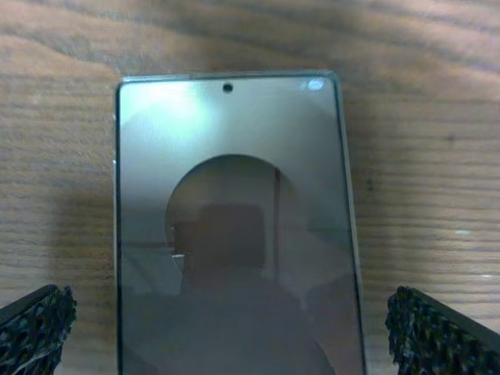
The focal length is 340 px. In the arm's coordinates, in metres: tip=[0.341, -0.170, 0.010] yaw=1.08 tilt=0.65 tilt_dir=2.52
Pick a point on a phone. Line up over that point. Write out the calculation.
Phone: pixel (236, 266)
Going straight down, the gripper lands at: (225, 302)
Error right in the picture ≈ 0.003 m
Error up in the picture ≈ 0.011 m
Picture right, in the arm's axes = (cos(yaw), sin(yaw)) = (cos(1.08), sin(1.08)) = (0.471, 0.882)
Picture up, in the arm's axes = (-sin(yaw), cos(yaw)) = (-0.882, 0.471)
Move = error right × picture right + error up × picture up = 0.003 × (0.471, 0.882) + 0.011 × (-0.882, 0.471) = (-0.008, 0.008) m
Target = tip + move = (0.341, -0.170) + (-0.008, 0.008) = (0.333, -0.162) m
Distance to move = √((-0.008)² + 0.008²) = 0.011 m
Already lined up (within 0.02 m)? 0.011 < 0.02, so yes
